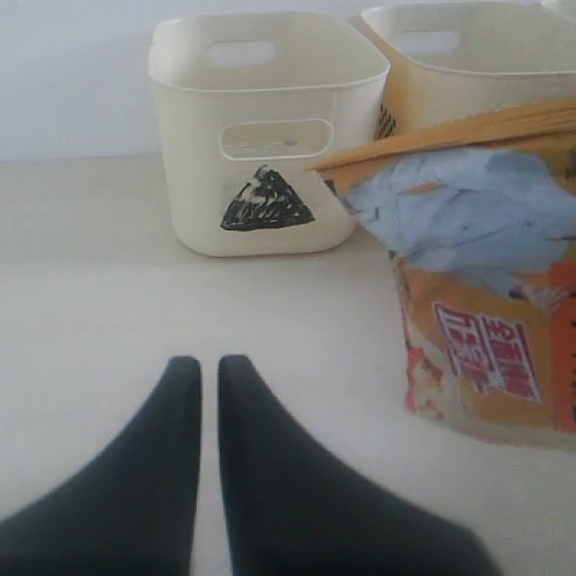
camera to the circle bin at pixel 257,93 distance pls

40 centimetres

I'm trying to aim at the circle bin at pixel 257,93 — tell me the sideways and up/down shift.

right 3 centimetres, then up 4 centimetres

